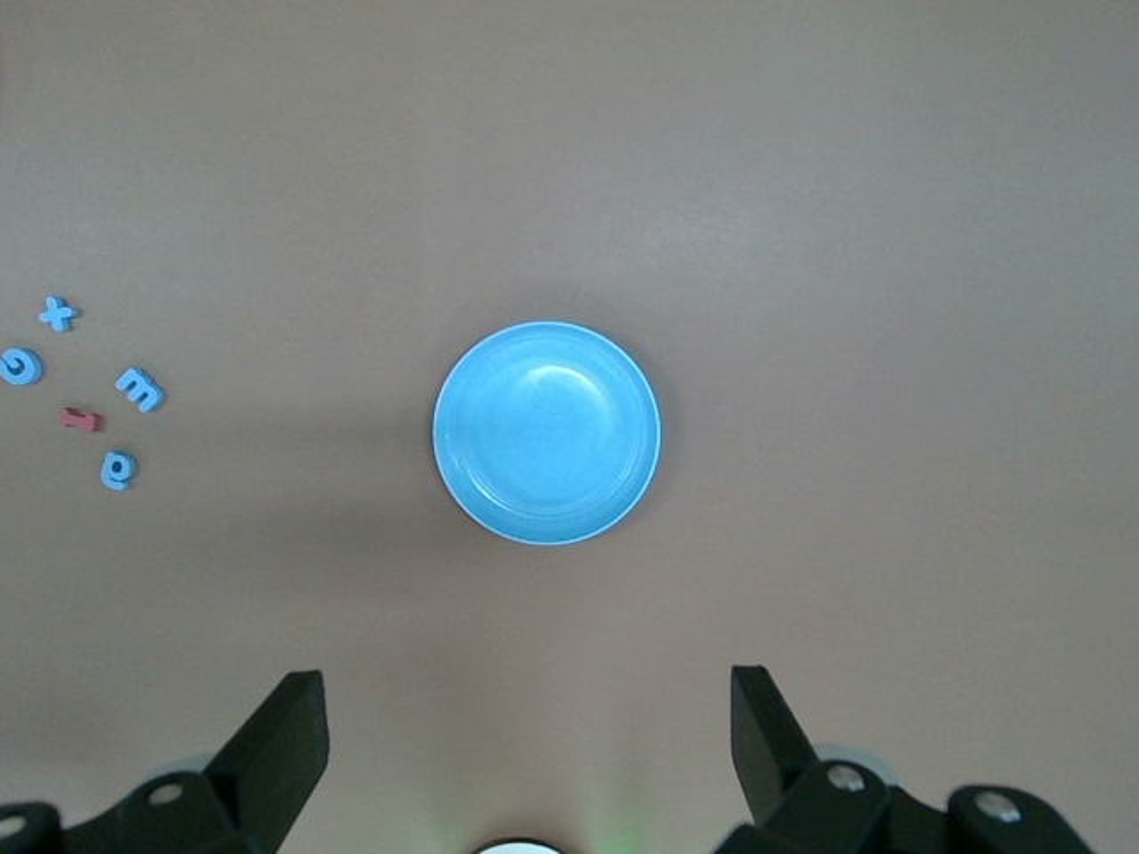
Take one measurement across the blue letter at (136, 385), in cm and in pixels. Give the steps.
Actual size ≈ 4.0 cm
Opposite edges: (124, 373), (157, 406)
Size in the image = √((157 - 124)² + (406 - 373)²) = 47 px
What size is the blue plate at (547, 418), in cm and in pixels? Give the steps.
Actual size ≈ 19.6 cm
Opposite edges: (435, 433), (659, 433)
Size in the image = 659 - 435 = 224 px
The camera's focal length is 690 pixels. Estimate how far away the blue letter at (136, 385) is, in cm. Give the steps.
Distance from the camera = focal length × actual size / size in the image = 690 × 4.0 / 47 = 58.7 cm
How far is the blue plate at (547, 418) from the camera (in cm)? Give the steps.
Distance from the camera = focal length × actual size / size in the image = 690 × 19.6 / 224 = 60.4 cm
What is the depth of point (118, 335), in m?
0.609
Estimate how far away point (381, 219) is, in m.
0.592
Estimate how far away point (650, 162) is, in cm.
58.3
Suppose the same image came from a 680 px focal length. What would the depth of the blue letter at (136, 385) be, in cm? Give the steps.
Distance from the camera = focal length × actual size / size in the image = 680 × 4.0 / 47 = 57.9 cm
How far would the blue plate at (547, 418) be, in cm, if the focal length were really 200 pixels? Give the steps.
Distance from the camera = focal length × actual size / size in the image = 200 × 19.6 / 224 = 17.5 cm
